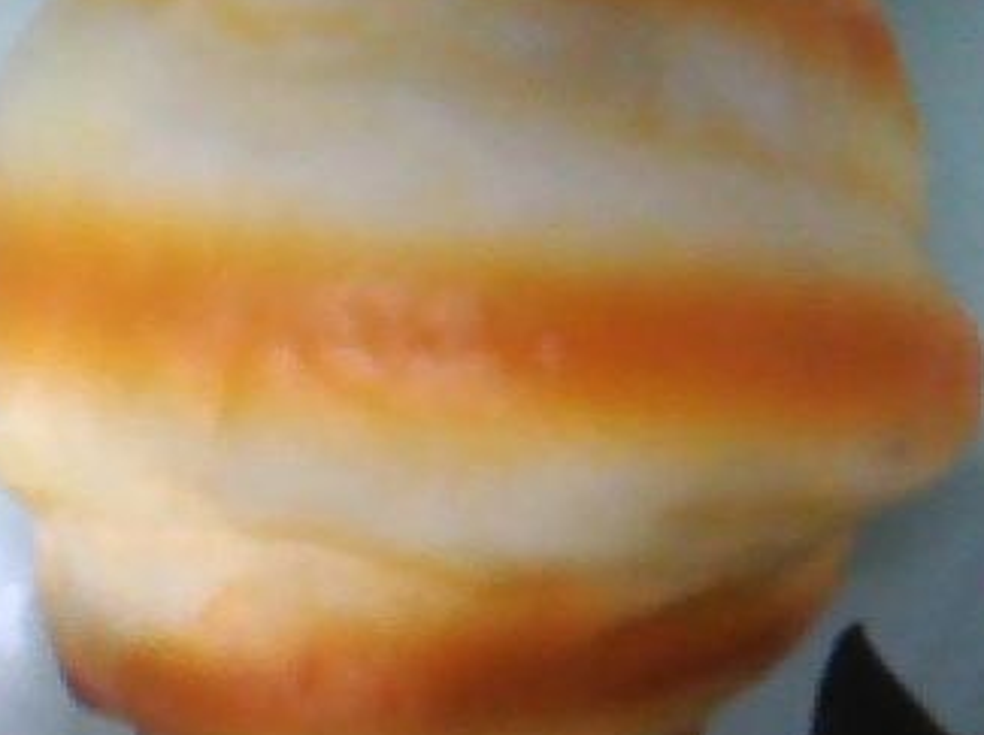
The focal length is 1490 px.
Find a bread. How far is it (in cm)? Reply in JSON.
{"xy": [458, 334], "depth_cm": 10.1}
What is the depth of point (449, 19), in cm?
10.2
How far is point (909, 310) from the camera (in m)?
0.109
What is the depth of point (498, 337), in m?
0.100
